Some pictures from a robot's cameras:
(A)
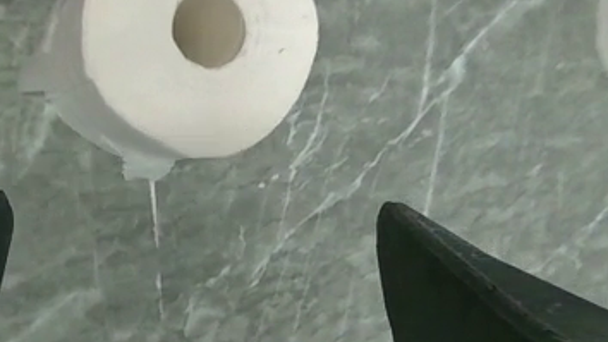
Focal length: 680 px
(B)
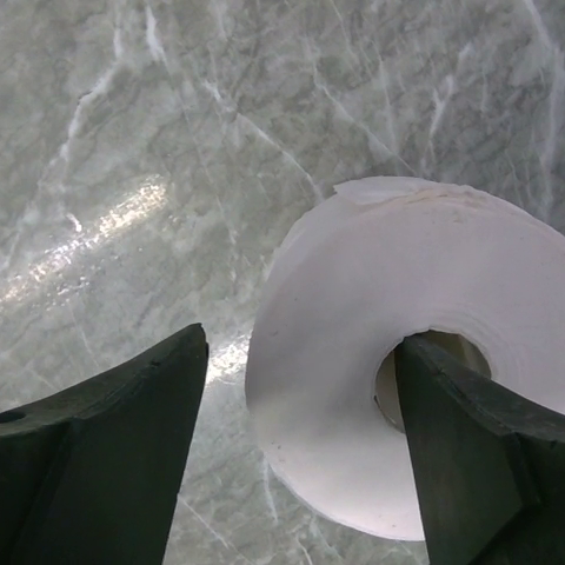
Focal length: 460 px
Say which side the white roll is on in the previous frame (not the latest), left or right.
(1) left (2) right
1
